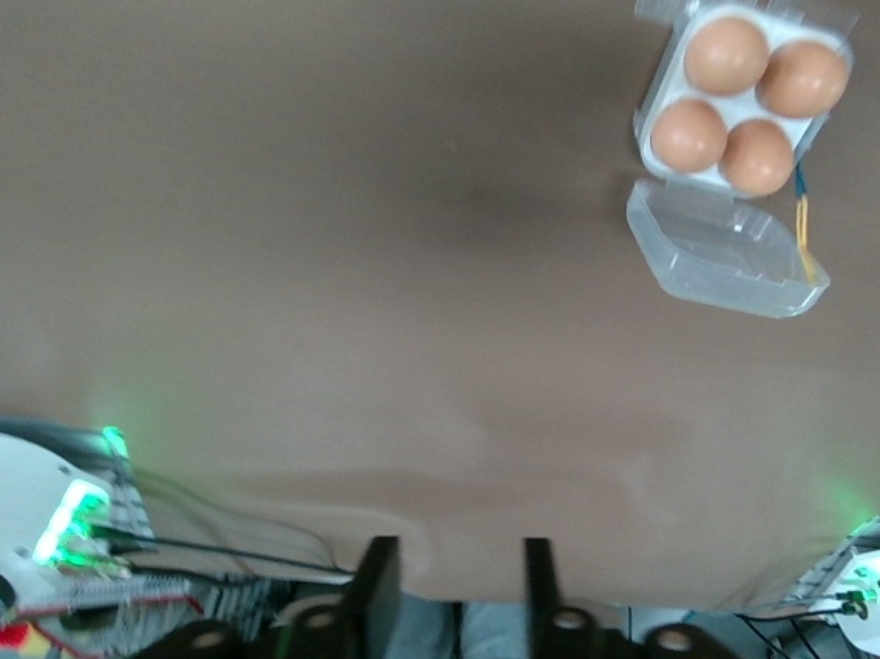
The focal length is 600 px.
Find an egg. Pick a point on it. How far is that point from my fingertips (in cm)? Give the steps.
Where the fingertips would meet: pixel (461, 572), depth ≈ 16.4 cm
Egg: pixel (726, 60), depth ≈ 31.3 cm
Ahead = object depth - fingertip depth = 31.3 - 16.4 = 14.9 cm
Right of the fingertips ≈ 13.0 cm
Down from the fingertips ≈ -21.3 cm
Straight-line distance = sqrt(ahead^2 + right^2 + down^2) = sqrt(14.9^2 + 13.0^2 + (-21.3)^2) = 29.1 cm
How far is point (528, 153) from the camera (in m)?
0.399
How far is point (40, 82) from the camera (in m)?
0.353
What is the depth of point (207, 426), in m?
0.561
